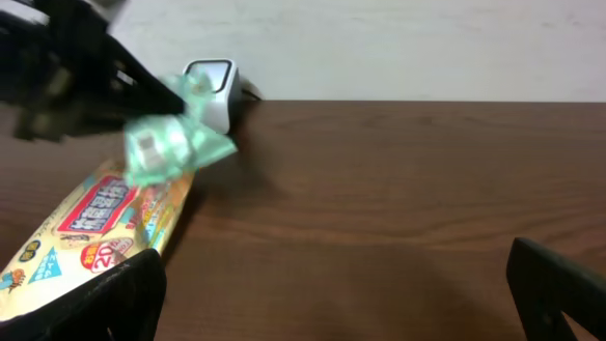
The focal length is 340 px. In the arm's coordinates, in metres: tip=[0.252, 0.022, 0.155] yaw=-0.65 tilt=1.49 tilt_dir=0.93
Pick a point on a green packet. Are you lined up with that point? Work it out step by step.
Green packet: pixel (166, 138)
Spot straight below the gripper: below the picture
Gap right in the picture ~ -0.138 m
Gap up in the picture ~ 0.182 m
Picture right, in the arm's axes = (cos(yaw), sin(yaw)) = (cos(-0.65), sin(-0.65)) = (0.796, -0.605)
Picture up, in the arm's axes = (-sin(yaw), cos(yaw)) = (0.605, 0.796)
Move = gap right * picture right + gap up * picture up = -0.138 * (0.796, -0.605) + 0.182 * (0.605, 0.796) = (0.000, 0.228) m
Target = tip + move = (0.252, 0.022) + (0.000, 0.228) = (0.252, 0.250) m
Distance to move = sqrt(0.000**2 + 0.228**2) = 0.228 m
Lined up (within 0.02 m)? 0.228 >= 0.02, so no
